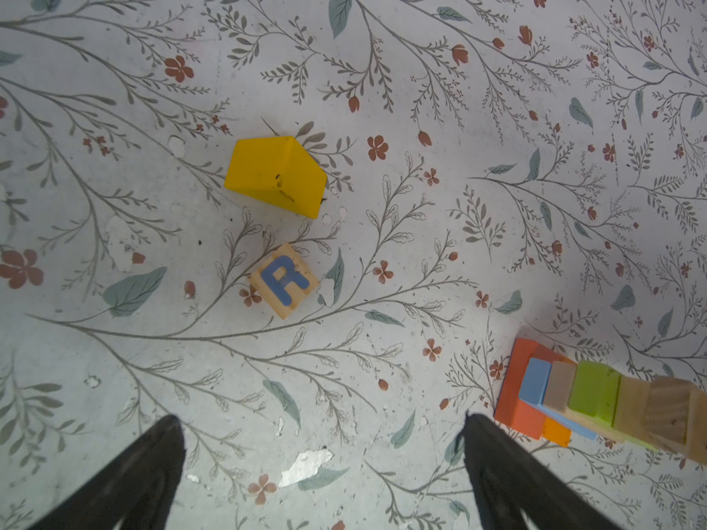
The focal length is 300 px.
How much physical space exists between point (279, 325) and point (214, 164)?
0.096m

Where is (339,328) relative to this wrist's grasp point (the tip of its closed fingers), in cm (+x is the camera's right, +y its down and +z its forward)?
(-0.1, -1.2, 9.6)

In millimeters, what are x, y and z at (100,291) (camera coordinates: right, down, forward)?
(-131, 13, 142)

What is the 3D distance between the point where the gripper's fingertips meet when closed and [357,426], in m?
0.108

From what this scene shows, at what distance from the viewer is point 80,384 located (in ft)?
0.451

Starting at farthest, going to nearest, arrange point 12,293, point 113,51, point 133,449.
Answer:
1. point 113,51
2. point 12,293
3. point 133,449

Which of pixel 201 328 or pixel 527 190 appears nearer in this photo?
pixel 201 328

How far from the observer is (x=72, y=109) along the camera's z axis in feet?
0.463

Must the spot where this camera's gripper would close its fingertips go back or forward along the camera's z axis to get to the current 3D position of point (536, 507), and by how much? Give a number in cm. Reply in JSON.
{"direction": "back", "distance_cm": 2.6}

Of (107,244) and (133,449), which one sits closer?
(133,449)

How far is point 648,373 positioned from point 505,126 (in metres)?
0.250

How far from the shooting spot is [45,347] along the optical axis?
0.133m

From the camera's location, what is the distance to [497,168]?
0.804 feet

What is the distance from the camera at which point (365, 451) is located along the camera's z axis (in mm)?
192

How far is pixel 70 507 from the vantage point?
57mm

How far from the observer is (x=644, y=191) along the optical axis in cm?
31.1

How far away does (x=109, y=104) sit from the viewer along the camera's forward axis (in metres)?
0.148

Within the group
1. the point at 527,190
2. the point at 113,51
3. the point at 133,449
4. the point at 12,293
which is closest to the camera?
the point at 133,449

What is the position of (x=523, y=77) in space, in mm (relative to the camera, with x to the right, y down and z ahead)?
(140, -147, 261)

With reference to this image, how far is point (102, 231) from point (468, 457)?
0.188 m

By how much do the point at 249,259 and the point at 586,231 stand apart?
286mm

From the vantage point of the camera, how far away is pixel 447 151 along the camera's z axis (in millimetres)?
228

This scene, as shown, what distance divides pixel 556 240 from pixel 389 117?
17.2 centimetres

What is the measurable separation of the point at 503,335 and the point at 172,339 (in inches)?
8.97

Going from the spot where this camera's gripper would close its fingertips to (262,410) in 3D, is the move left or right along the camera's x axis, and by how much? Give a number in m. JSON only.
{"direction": "left", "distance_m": 0.044}

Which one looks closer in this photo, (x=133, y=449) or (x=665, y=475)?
(x=133, y=449)

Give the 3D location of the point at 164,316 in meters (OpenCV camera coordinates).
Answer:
(-0.103, 0.026, 0.153)
